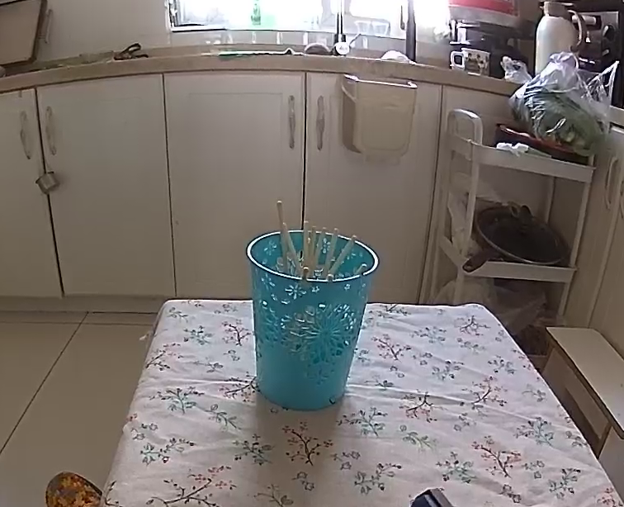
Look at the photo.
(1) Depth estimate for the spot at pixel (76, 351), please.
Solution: about 132.8 centimeters
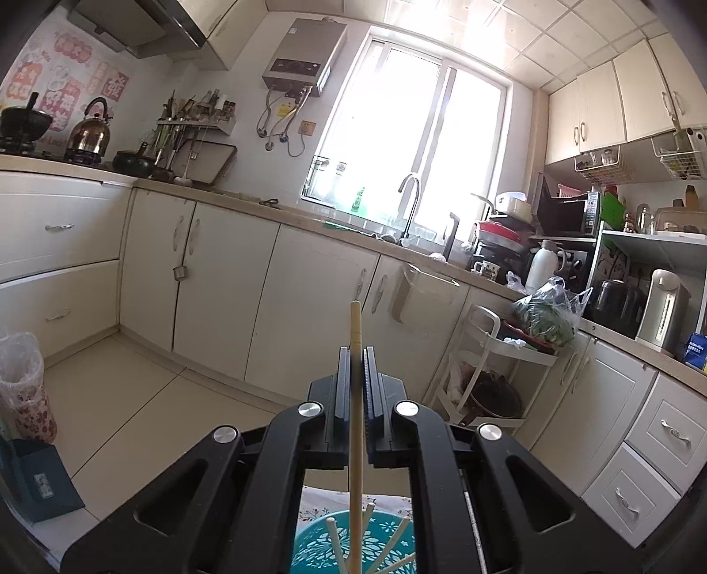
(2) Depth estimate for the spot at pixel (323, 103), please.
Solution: about 132.9 centimeters
